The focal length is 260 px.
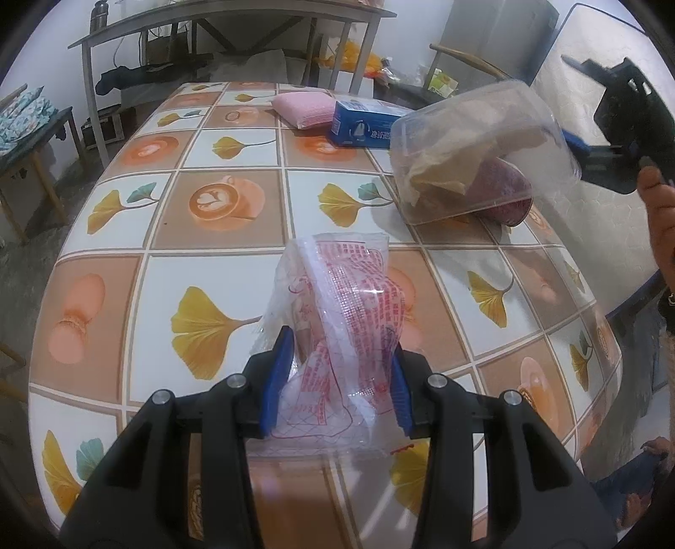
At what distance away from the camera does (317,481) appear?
0.291 feet

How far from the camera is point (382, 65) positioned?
1.478m

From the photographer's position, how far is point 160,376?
0.319 ft

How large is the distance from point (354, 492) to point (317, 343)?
3.03 inches

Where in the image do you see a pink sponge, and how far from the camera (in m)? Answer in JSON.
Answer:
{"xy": [301, 108], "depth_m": 0.262}

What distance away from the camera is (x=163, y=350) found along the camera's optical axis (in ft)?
0.346

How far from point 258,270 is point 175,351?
2.69 inches

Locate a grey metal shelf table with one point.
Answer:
(232,6)

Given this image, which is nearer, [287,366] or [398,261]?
[287,366]

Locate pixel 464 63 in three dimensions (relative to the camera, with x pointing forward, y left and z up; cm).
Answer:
(127.0, -91.3, 149.9)

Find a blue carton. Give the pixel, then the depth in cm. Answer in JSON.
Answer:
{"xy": [362, 123], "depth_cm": 25.2}

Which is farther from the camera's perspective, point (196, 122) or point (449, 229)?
point (196, 122)

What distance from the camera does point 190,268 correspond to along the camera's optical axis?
13.8 cm

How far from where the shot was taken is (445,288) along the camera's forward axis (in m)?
0.175

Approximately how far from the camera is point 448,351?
14.4cm

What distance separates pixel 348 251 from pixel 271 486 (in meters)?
0.114

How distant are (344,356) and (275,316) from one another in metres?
0.051

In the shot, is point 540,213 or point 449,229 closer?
point 449,229

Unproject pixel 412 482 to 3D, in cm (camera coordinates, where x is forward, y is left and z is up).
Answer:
(9.4, -3.7, -10.6)

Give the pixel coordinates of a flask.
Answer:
(100, 12)

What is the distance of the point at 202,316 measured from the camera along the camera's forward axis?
0.124 metres
